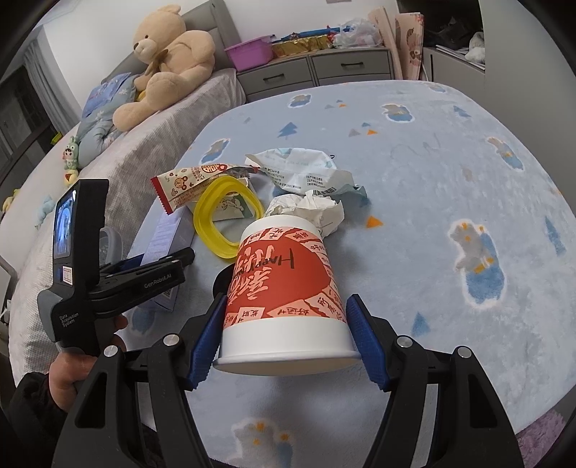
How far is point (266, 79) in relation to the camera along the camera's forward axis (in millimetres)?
1081

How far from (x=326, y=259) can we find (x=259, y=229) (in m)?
0.040

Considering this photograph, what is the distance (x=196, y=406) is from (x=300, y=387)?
0.309 feet

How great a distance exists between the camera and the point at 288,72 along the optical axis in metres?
1.038

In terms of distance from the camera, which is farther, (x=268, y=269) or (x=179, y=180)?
(x=179, y=180)

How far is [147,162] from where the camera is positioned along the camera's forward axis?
598 millimetres

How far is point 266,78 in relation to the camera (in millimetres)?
1076

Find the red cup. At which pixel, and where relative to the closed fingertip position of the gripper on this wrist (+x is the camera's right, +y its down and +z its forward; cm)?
(284,284), offset (-0.3, -1.8, -3.7)

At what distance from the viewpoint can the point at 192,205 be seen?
0.792ft

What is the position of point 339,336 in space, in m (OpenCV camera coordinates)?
(0.021, 0.039, 0.082)

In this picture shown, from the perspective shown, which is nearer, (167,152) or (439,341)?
(439,341)

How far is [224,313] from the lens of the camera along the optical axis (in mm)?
99

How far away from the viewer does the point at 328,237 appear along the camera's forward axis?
20.2cm

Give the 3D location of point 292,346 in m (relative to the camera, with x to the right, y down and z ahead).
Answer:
(0.001, 0.037, 0.073)

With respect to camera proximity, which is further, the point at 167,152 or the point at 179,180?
the point at 167,152

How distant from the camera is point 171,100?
2.465 ft

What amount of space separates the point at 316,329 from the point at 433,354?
5.2 centimetres
